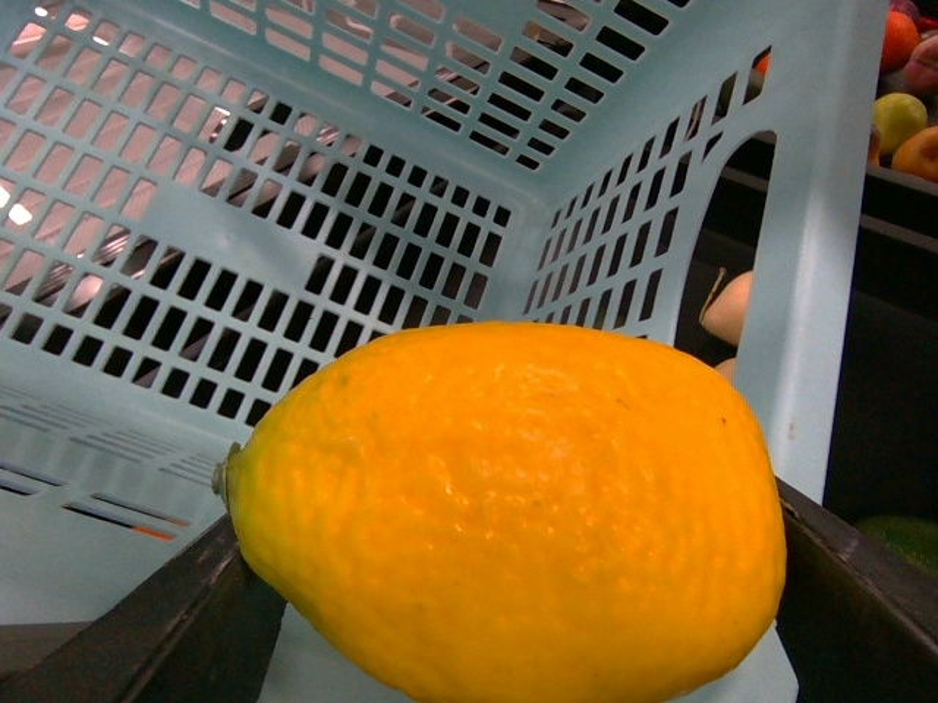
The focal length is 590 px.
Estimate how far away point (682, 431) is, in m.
0.071
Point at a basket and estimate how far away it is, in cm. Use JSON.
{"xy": [252, 186], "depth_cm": 30.9}
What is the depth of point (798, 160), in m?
0.175
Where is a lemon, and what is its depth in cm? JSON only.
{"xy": [509, 511], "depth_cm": 6.4}
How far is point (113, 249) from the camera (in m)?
0.293
